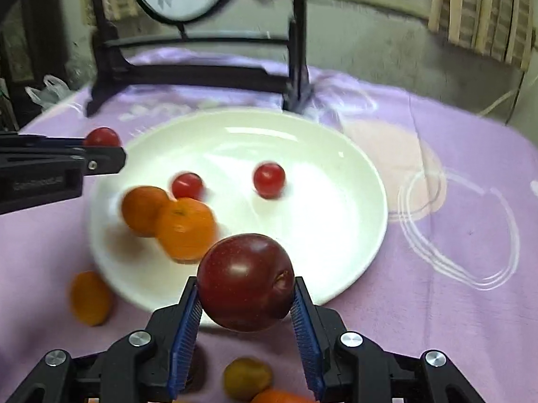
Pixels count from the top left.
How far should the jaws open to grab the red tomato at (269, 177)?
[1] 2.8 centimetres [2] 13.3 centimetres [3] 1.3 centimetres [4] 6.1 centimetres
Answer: [1] 2.8 centimetres
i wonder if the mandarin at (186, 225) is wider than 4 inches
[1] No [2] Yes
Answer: [1] No
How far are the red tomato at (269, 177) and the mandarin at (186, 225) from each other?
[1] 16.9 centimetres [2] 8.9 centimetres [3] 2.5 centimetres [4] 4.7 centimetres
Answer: [2] 8.9 centimetres
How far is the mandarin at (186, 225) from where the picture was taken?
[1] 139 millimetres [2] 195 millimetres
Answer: [2] 195 millimetres
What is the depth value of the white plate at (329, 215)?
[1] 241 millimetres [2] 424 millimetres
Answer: [1] 241 millimetres
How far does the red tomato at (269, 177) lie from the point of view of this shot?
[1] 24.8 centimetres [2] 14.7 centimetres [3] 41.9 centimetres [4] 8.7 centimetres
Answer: [1] 24.8 centimetres
